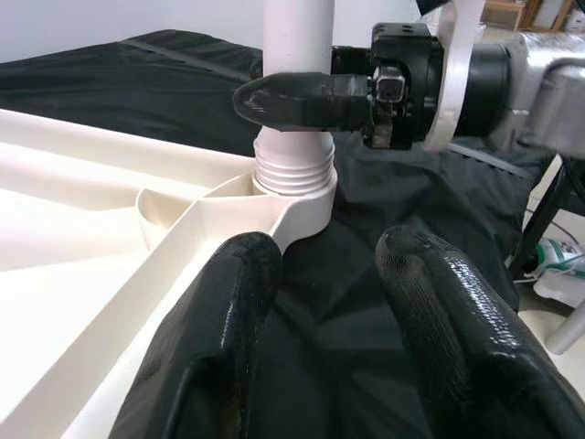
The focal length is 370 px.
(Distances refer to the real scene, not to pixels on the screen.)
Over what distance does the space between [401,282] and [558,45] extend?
157mm

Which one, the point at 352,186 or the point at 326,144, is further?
the point at 352,186

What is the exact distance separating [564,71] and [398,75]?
0.070m

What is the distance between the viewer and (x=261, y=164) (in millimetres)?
235

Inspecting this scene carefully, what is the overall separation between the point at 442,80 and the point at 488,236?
17.5cm

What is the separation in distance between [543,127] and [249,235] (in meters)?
0.156

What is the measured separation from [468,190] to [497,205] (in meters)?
0.029

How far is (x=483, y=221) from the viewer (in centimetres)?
31.1

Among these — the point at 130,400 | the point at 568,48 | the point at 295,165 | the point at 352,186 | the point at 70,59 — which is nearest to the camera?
the point at 130,400

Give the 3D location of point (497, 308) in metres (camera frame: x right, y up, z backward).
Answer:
(0.034, -0.015, -0.062)

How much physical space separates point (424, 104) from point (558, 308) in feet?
3.482

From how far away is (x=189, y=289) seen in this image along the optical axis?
76 millimetres

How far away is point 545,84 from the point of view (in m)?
0.164

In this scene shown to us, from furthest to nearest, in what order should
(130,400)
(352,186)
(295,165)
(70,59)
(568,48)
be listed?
(70,59) > (352,186) > (295,165) > (568,48) > (130,400)

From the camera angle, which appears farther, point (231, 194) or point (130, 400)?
point (231, 194)

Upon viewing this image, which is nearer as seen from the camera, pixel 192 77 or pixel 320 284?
pixel 320 284

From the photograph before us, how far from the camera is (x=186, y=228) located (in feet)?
0.655

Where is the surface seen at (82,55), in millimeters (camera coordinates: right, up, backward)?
(-313, 237, -537)

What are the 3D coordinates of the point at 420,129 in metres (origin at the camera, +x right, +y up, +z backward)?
(0.061, 0.043, -0.181)

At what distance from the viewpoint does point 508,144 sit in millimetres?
189

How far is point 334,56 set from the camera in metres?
0.232

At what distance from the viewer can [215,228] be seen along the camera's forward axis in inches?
8.66

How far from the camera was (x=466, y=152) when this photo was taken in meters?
0.412
